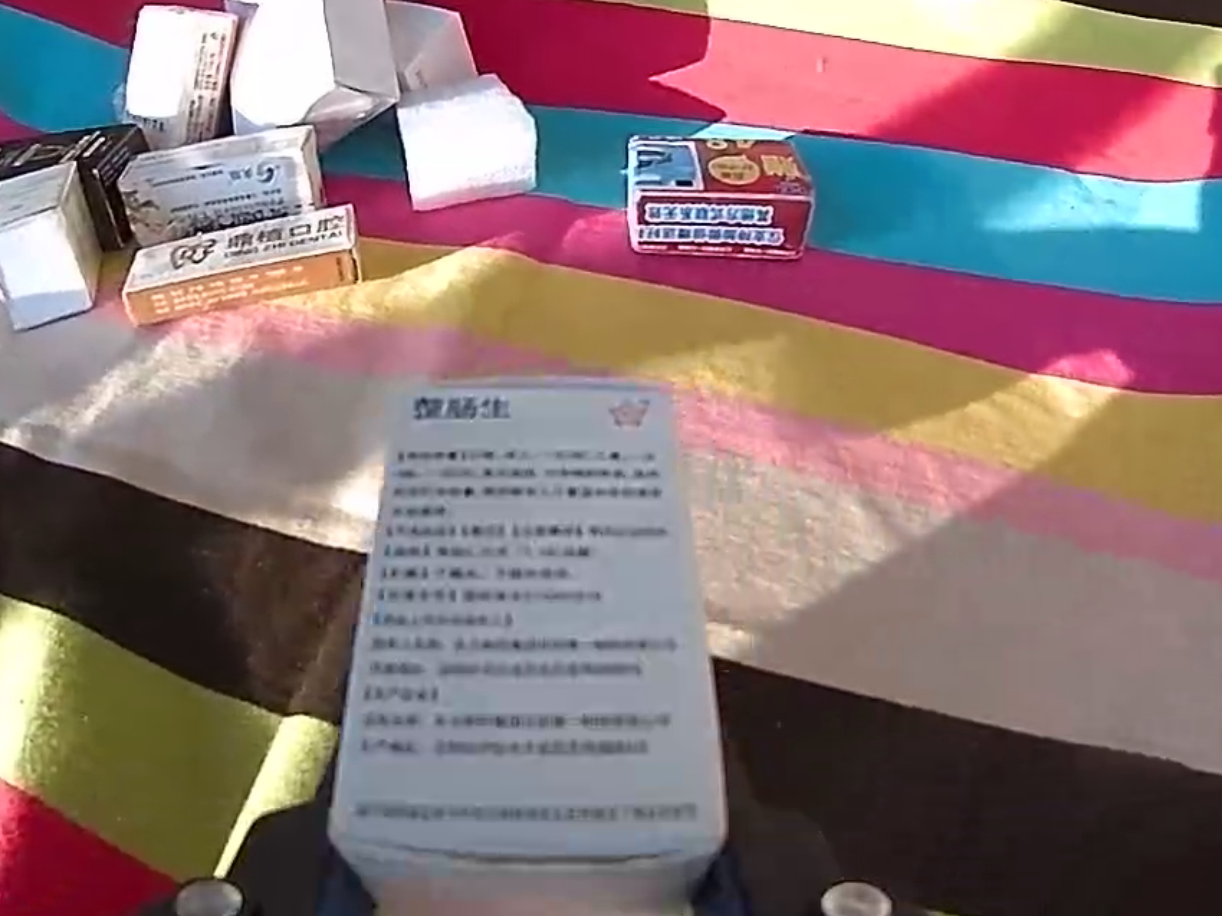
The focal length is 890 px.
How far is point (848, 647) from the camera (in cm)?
18.5
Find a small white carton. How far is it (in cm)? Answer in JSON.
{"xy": [525, 790], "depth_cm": 8.7}
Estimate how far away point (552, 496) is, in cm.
10.9
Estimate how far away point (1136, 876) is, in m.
0.14
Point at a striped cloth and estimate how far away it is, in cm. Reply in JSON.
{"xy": [1181, 485], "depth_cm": 20.6}
